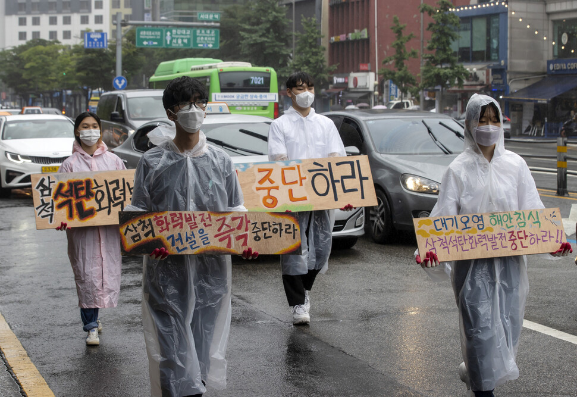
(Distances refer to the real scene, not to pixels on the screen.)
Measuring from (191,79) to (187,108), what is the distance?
0.68 ft

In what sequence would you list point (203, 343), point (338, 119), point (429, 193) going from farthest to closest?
1. point (338, 119)
2. point (429, 193)
3. point (203, 343)

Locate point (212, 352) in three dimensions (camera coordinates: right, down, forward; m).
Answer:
(-0.37, 0.75, 3.72)

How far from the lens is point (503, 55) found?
43.6 meters

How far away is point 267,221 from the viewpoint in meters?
3.82

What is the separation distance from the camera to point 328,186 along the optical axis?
5742mm

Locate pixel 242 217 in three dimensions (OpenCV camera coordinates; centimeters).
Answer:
(-22, 9, 377)

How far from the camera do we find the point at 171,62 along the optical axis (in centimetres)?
2941

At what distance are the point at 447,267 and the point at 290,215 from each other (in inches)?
33.9

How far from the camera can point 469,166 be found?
3854mm

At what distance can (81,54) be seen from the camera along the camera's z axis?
183 ft

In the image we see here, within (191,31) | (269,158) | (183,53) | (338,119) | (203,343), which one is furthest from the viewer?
(183,53)

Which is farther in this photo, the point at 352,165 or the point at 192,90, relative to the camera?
the point at 352,165

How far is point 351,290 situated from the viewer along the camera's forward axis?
23.1 ft

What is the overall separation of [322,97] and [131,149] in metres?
54.4

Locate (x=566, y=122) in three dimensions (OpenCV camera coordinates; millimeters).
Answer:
(13831, -3757, 38094)

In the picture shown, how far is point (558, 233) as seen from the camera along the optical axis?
391cm

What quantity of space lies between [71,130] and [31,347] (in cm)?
1110

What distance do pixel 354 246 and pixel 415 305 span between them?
2985 millimetres

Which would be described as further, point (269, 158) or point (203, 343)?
point (269, 158)

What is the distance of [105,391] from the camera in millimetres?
4484

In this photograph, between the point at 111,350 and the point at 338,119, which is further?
the point at 338,119

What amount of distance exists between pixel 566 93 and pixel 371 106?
1914 cm
